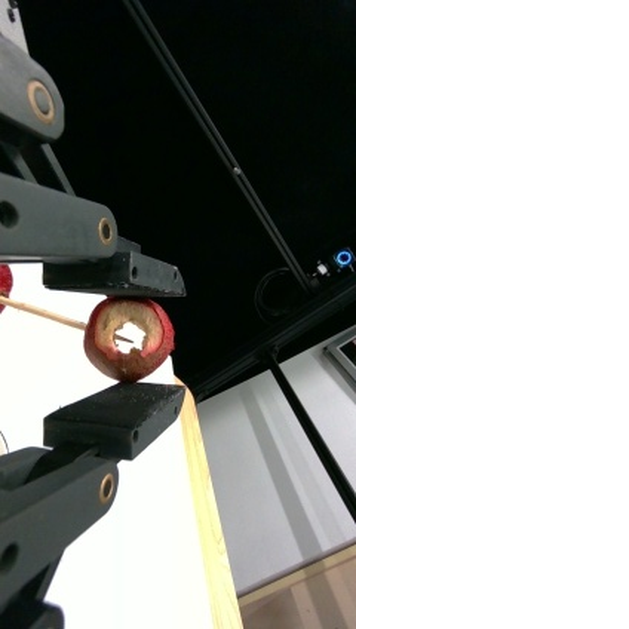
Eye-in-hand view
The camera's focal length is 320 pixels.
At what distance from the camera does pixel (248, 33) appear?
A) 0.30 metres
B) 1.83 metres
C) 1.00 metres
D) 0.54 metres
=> C) 1.00 metres
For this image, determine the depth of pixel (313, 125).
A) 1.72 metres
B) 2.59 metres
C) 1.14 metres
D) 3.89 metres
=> C) 1.14 metres
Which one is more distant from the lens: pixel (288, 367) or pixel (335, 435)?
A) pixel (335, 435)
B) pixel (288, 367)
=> B) pixel (288, 367)
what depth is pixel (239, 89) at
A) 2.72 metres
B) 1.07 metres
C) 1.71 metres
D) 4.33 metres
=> B) 1.07 metres
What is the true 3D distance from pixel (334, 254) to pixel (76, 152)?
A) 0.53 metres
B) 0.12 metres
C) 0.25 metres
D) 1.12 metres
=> D) 1.12 metres
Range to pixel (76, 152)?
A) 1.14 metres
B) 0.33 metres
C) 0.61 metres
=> A) 1.14 metres
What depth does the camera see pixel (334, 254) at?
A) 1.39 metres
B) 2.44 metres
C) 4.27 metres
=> A) 1.39 metres
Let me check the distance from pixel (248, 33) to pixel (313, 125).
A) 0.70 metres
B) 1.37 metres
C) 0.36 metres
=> C) 0.36 metres
